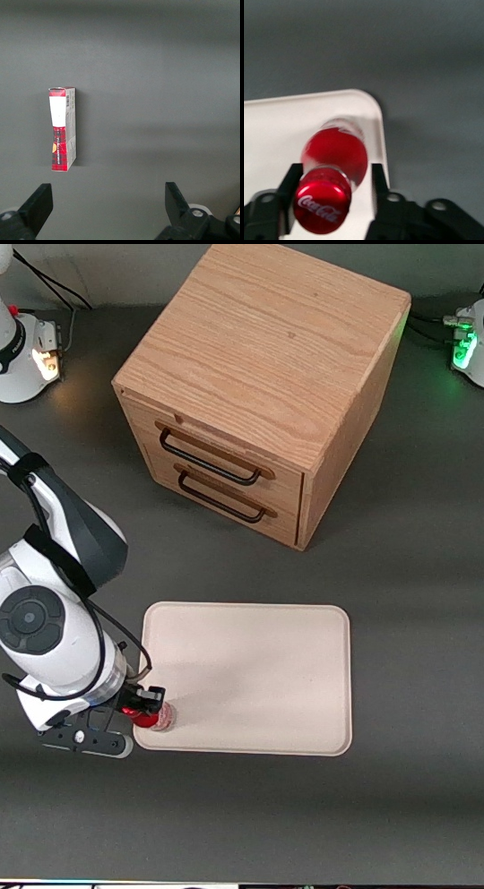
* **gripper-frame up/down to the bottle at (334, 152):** 0.011 m up
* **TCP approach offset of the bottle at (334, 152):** 0.015 m
